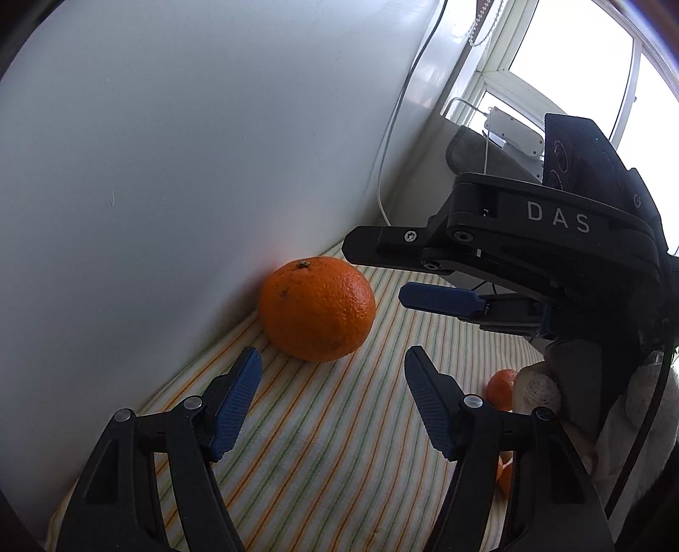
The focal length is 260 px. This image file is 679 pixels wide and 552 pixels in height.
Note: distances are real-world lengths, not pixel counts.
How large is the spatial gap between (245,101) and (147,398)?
13.7cm

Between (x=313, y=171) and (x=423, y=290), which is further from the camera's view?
(x=423, y=290)

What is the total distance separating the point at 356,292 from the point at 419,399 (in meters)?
0.069

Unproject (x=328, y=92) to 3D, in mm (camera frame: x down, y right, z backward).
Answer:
(-88, -3, -97)

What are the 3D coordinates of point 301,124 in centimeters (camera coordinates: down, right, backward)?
(-6.9, -1.5, -9.8)

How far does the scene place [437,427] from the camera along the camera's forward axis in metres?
0.068

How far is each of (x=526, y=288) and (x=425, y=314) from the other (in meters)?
0.159

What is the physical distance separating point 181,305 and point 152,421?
5.1 cm

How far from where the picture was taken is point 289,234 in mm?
161

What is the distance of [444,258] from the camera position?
8.0cm

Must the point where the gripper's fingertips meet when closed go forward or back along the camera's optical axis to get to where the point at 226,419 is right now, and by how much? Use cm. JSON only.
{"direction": "back", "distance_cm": 5.9}

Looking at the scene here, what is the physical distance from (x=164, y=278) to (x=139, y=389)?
6.1 cm

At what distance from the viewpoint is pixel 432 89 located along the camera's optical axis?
0.249 m

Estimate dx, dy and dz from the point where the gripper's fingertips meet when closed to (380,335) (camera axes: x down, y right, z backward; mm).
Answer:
(6, 36, -66)

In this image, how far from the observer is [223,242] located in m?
0.103

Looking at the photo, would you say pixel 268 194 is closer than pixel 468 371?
Yes

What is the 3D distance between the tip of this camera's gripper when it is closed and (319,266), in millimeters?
46

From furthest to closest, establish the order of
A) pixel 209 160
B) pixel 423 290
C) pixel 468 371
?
pixel 468 371
pixel 423 290
pixel 209 160

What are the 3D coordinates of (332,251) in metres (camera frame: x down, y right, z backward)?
(-0.030, -0.001, -0.254)

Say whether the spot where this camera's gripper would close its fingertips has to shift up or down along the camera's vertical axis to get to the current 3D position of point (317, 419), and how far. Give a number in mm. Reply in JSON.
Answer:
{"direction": "down", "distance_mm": 40}

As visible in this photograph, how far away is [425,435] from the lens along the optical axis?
5.59 inches

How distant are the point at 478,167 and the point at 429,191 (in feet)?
0.305

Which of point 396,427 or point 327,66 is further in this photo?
point 396,427

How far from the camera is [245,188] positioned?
0.311 feet

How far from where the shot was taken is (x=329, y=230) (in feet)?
0.758

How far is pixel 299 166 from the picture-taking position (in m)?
0.121

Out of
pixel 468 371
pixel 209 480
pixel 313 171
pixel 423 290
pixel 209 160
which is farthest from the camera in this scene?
pixel 468 371
